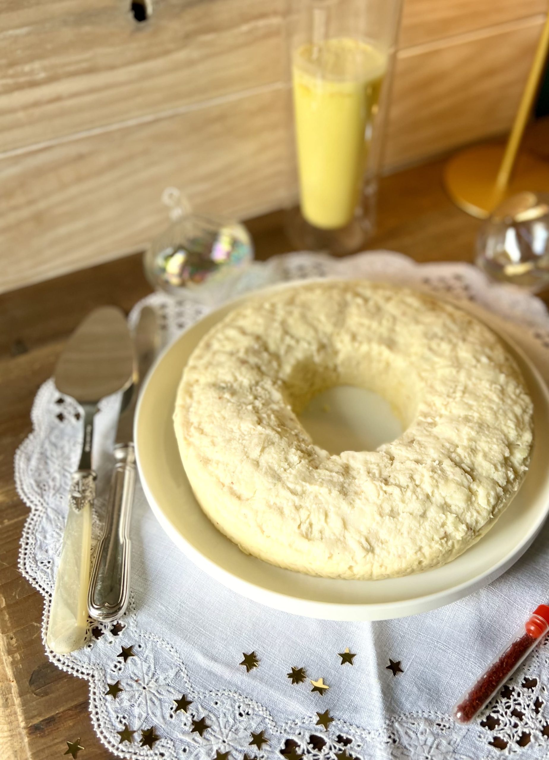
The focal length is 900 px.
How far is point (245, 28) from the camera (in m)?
0.60
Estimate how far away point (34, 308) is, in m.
0.63
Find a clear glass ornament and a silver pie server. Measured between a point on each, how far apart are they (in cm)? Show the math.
Clear glass ornament: pixel (197, 253), depth ≈ 60.8 cm
Silver pie server: pixel (86, 385), depth ≈ 56.1 cm
Offset in the image plane ≈ 11.1 cm
Depth offset = 60.8 − 56.1 = 4.7 cm
Straight-line distance = √(offset in the image plane² + depth offset²) = √(11.1² + 4.7²) = 12.1 cm
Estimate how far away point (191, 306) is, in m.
0.63
